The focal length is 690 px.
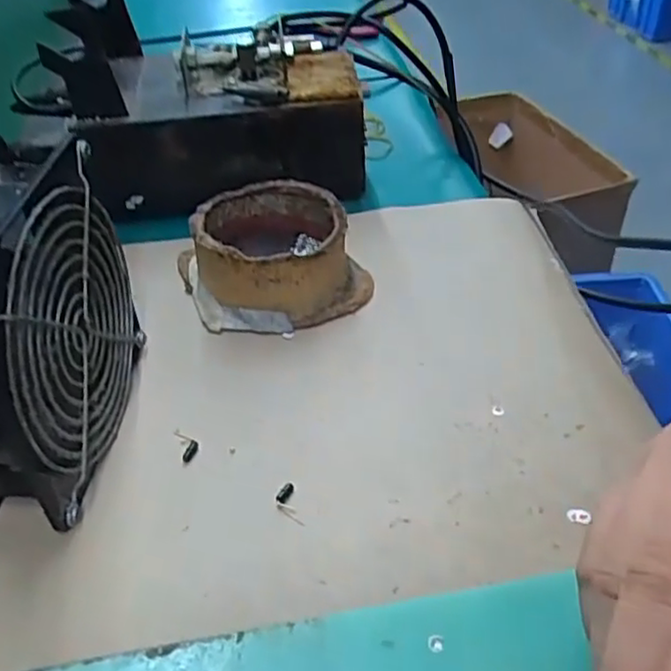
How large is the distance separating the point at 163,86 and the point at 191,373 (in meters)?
0.21

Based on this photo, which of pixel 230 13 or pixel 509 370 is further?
pixel 230 13

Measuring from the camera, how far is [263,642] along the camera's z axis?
19.8 cm

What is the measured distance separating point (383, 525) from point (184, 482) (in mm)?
87

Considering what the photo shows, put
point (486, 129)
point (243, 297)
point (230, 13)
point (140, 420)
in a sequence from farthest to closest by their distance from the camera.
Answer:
1. point (486, 129)
2. point (230, 13)
3. point (243, 297)
4. point (140, 420)

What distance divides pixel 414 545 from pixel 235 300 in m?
0.16

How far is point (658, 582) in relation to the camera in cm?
13.8

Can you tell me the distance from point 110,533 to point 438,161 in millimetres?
359

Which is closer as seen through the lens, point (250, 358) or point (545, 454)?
point (545, 454)

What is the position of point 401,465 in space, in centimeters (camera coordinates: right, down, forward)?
(2.8, 5.6, 29.3)

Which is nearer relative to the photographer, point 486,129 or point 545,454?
point 545,454

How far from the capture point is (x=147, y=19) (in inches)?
31.91

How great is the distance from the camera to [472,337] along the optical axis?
365 millimetres

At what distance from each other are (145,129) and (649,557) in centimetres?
37.0

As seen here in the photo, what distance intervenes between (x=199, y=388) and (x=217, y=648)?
0.16 meters

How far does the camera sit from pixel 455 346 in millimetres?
359

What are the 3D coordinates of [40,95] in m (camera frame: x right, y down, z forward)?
(-0.209, -0.169, 0.484)

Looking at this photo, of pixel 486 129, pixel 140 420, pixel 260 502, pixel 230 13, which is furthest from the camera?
pixel 486 129

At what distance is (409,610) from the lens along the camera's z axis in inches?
8.26

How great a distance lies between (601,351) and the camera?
13.91 inches

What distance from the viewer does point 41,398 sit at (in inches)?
9.65

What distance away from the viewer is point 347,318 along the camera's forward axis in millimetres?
368

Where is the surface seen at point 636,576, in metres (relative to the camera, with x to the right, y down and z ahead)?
(0.063, 0.050, 0.143)
